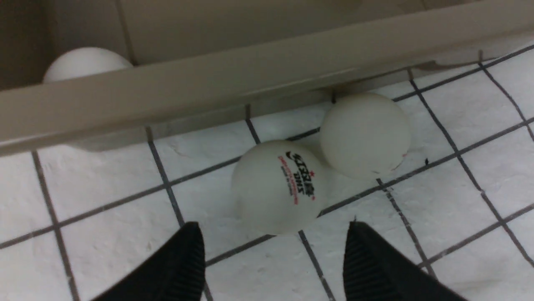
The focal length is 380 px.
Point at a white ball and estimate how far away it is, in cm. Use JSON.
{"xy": [366, 136], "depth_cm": 16.0}
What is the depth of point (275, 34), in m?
0.212
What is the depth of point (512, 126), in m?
0.214
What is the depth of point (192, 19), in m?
0.210
